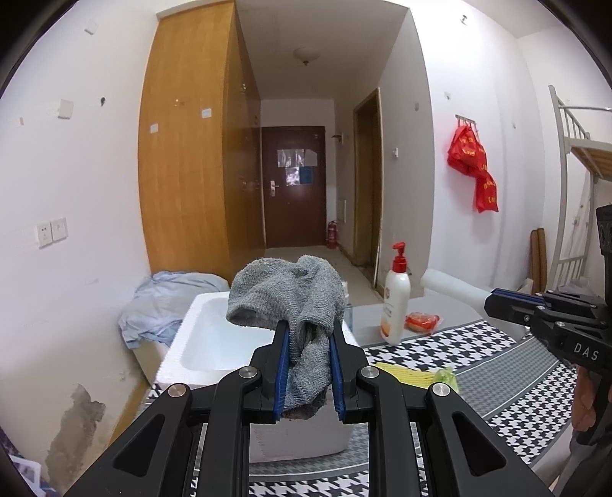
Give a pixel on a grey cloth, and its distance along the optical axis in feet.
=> [294, 306], 0.4 feet
